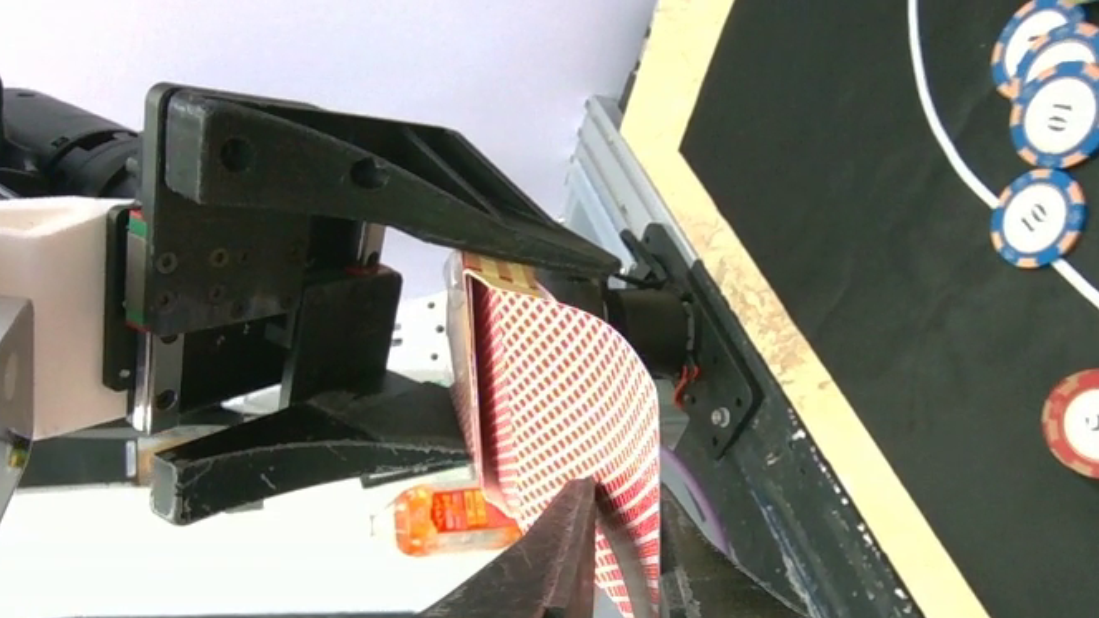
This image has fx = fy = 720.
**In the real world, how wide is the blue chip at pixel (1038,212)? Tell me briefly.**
roughly 0.037 metres

